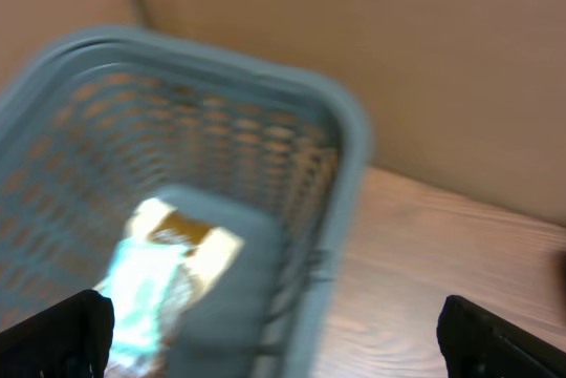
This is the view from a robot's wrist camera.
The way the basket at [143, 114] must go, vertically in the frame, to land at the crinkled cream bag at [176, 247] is down.
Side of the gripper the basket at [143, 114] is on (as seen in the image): left
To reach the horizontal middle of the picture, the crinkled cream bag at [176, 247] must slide right.
